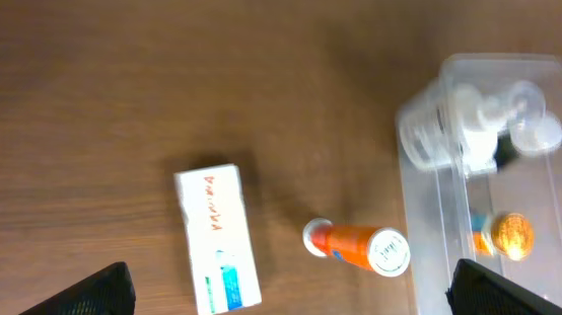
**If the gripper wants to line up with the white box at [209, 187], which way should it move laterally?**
left

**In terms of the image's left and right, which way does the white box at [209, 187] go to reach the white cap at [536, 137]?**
right

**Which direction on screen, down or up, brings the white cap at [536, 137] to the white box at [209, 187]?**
down

